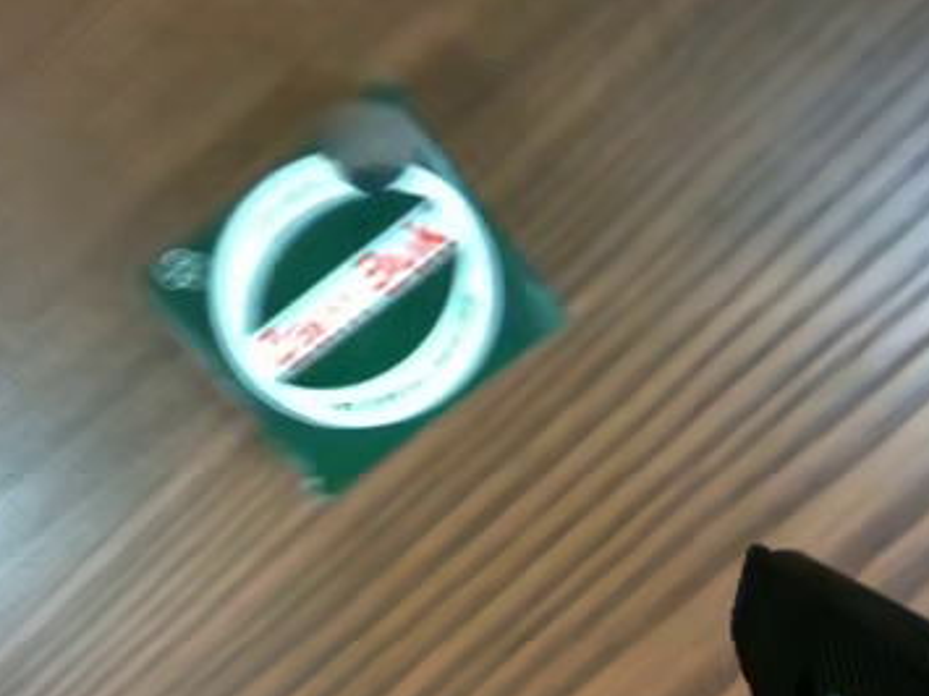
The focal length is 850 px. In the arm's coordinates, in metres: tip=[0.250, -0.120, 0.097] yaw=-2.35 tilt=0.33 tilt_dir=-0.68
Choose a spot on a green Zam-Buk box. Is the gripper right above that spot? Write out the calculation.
Green Zam-Buk box: at (354, 299)
Going straight down, the gripper lands at: (364, 403)
Gap right in the image ≈ -0.003 m
Gap up in the image ≈ 0.021 m
Image right, in the arm's axes = (cos(yaw), sin(yaw)) = (cos(-2.35), sin(-2.35)) = (-0.703, -0.711)
Image up, in the arm's axes = (-sin(yaw), cos(yaw)) = (0.711, -0.703)
Move = gap right × image right + gap up × image up = -0.003 × (-0.703, -0.711) + 0.021 × (0.711, -0.703) = (0.017, -0.013) m
Target = tip + move = (0.250, -0.120) + (0.017, -0.013) = (0.267, -0.133) m
Distance to move = √(0.017² + (-0.013)²) = 0.021 m
Lined up (within 0.02 m)? 0.021 ≥ 0.02, so no
